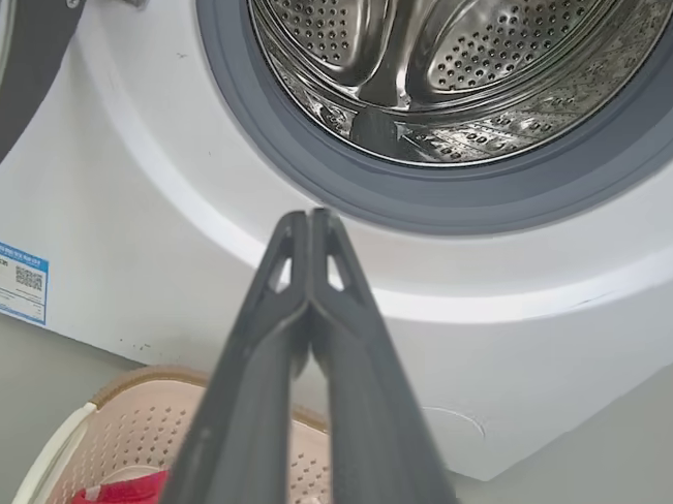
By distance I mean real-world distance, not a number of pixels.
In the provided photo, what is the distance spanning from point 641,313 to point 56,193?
1.569 ft

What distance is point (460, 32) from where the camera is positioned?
667 mm

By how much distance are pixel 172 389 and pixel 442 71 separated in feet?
1.758

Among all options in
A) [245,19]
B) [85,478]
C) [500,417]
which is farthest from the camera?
[500,417]

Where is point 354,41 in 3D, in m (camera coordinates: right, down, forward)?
(0.024, -0.293, 0.691)

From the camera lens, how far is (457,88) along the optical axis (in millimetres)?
719

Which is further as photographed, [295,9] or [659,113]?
[295,9]

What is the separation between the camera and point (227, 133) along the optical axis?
0.374 meters

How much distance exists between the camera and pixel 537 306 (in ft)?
1.422

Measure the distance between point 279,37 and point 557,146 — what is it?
44.2 cm

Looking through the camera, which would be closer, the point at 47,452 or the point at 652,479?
the point at 47,452

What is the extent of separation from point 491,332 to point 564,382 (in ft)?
0.329

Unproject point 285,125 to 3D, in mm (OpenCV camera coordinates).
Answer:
(-38, -93, 371)

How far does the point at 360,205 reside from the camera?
0.403m

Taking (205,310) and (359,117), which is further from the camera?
(359,117)

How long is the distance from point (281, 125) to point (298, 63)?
39.4 centimetres

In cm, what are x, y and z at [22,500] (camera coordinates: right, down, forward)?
(-19.1, 15.1, 31.7)

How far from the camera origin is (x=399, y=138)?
2.329 feet

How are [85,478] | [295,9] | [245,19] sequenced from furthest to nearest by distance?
[295,9] → [85,478] → [245,19]

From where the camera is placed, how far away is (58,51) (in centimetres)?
26.9

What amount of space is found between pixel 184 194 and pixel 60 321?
239 millimetres

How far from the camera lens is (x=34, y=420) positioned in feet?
1.677

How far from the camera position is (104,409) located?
41.0 cm
